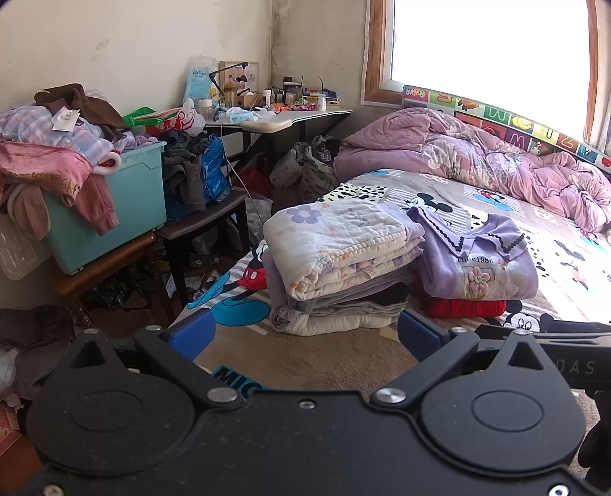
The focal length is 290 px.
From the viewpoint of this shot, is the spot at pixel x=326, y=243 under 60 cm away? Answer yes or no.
Yes
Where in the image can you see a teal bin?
x=141, y=197
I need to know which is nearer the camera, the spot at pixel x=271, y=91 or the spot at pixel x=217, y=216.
The spot at pixel x=217, y=216
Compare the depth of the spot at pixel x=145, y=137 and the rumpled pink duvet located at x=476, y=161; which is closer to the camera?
The spot at pixel x=145, y=137
